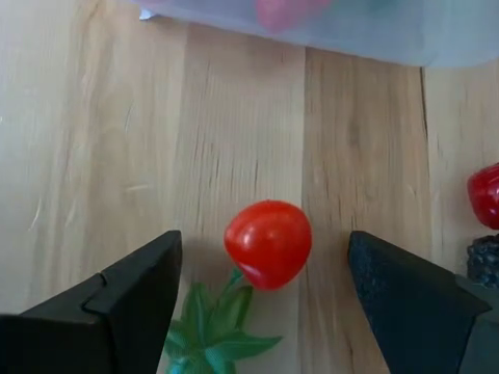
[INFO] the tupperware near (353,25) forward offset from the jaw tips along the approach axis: 44 mm
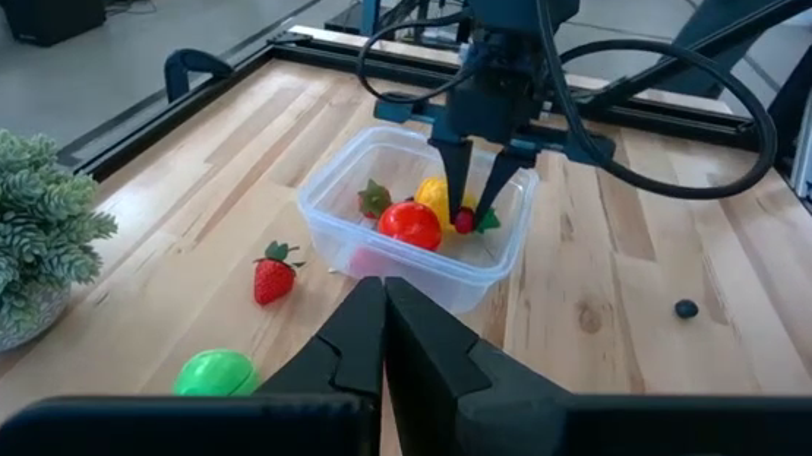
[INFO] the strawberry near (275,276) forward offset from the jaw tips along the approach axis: 232 mm
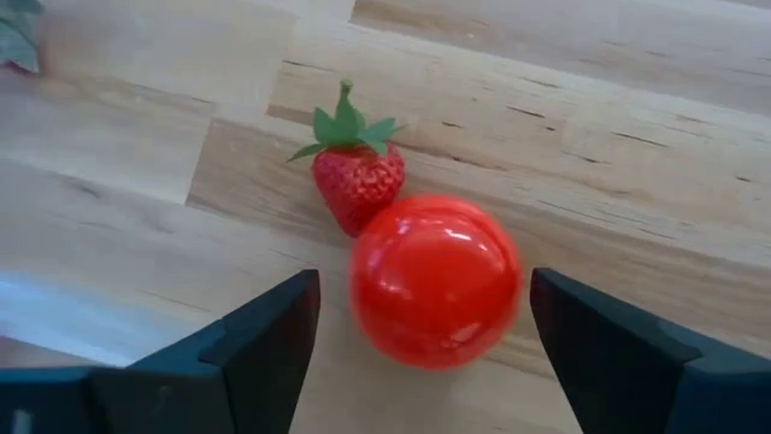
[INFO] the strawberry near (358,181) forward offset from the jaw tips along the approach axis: 24 mm
